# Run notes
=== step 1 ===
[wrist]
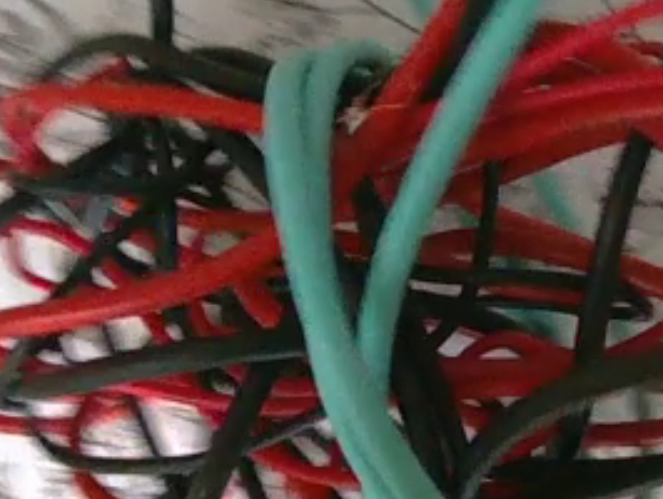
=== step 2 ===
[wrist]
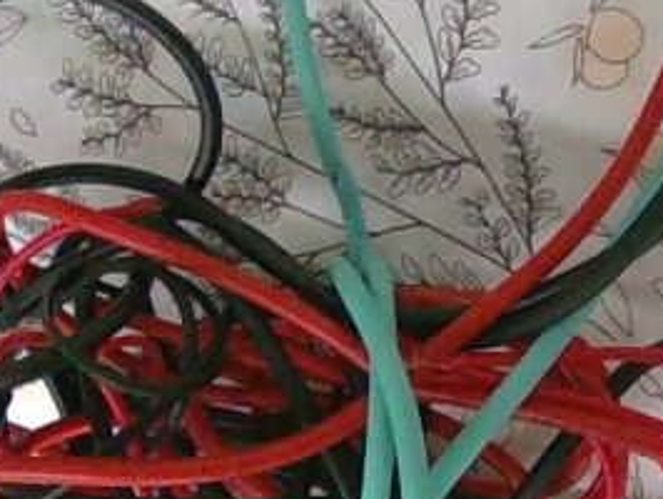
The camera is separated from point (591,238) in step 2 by 15.9 cm.
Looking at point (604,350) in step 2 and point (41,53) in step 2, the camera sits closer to point (604,350) in step 2.
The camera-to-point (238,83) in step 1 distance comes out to 12.6 cm.
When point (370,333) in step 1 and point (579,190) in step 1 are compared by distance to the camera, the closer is point (370,333) in step 1.
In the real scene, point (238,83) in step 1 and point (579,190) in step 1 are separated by 6.3 cm, point to point.
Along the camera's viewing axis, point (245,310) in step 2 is 15.3 cm out.
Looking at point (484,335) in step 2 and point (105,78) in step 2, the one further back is point (105,78) in step 2.
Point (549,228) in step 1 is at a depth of 14.2 cm.
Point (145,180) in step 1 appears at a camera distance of 14.6 cm.
